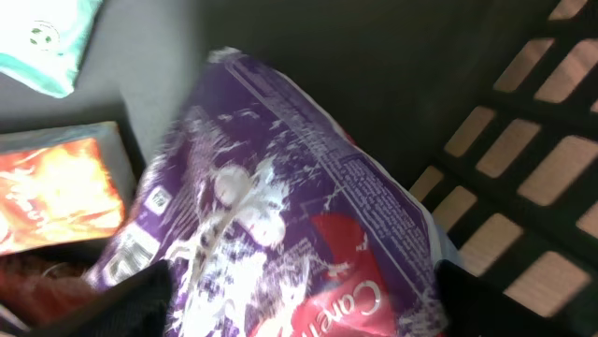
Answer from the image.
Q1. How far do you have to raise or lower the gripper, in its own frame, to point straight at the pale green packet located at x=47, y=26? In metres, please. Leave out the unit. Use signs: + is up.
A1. 0.070

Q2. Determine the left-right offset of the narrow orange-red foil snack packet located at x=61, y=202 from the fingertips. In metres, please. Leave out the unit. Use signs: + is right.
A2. -0.107

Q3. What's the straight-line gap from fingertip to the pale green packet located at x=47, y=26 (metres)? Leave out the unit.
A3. 0.134

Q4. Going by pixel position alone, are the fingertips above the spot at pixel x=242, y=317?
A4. yes

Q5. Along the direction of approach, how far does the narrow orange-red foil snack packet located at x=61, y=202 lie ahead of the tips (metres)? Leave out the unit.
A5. 0.044

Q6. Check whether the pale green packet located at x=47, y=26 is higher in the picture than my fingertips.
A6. yes

